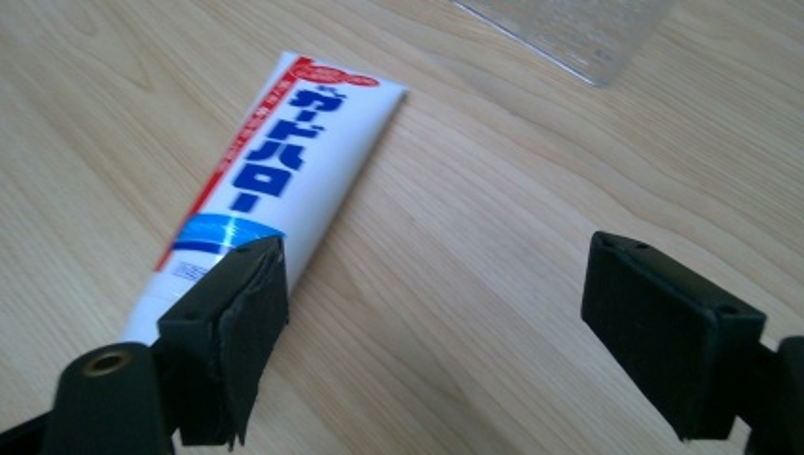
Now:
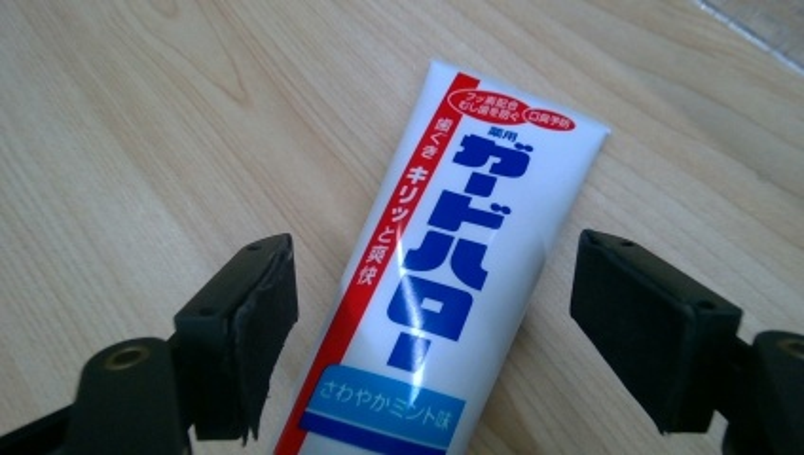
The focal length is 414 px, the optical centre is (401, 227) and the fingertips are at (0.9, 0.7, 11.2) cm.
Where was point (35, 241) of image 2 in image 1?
out of view
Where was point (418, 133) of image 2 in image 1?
[266, 90]
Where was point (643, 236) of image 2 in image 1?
[435, 153]
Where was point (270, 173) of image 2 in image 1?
[167, 134]
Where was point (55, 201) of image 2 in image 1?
out of view
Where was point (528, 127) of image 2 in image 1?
[344, 85]
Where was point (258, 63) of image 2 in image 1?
[160, 63]
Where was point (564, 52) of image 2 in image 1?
[380, 44]
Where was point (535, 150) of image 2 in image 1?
[348, 97]
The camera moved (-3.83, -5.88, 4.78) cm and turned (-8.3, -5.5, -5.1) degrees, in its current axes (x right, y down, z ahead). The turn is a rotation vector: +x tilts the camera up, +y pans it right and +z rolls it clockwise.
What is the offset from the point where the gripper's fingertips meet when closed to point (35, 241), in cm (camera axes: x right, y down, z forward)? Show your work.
Match in image 1: out of view, so can't triangulate
Estimated depth: about 13.2 cm
Right of the camera = (x - centre x) * depth / focal length = (35 - 401) * 13.2 / 414 = -11.7 cm
Down from the camera = (y - centre y) * depth / focal length = (241 - 227) * 13.2 / 414 = 0.4 cm
From the fingertips = (right, down, depth) - fingertips = (-11.7, 0.4, 13.2) - (0.9, 0.7, 11.2) = (-12.6, -0.3, 2.0) cm
Between the fingers? no
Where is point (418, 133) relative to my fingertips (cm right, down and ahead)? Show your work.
Match in image 1: (266, 90)
Lens distortion: small
With the camera's turn undone = (266, 90) rotated by (8.3, 5.5, 5.1) degrees = (318, 14)
Parallax in y = 14 - 133 = -119 px
Pixels from centre = 14 - 227 = -213 px
Depth = (focal length * move down - pixels from centre * move ahead) / parallax = (414 * (-5.88) - (-213) * 4.78) / (-119) = (-2434.32 - (-1018.14)) / (-119) = -1416.18 / (-119) = 11.9 cm
Right of the camera = (x - centre x) * depth / focal length = (418 - 401) * 11.9 / 414 = 0.5 cm
Down from the camera = (y - centre y) * depth / focal length = (133 - 227) * 11.9 / 414 = -2.7 cm
From the fingertips = (right, down, depth) - fingertips = (0.5, -2.7, 11.9) - (0.9, 0.7, 11.2) = (-0.4, -3.4, 0.7) cm
Between the fingers? no
